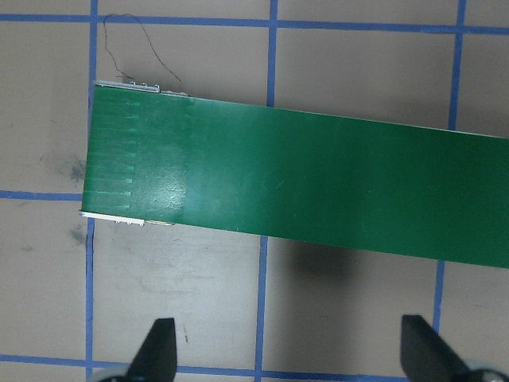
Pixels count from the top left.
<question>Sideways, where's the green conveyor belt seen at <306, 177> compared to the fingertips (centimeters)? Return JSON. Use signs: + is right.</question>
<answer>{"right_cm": 4.6}</answer>
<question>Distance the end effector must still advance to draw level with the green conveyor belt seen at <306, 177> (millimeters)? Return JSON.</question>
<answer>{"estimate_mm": 274}</answer>
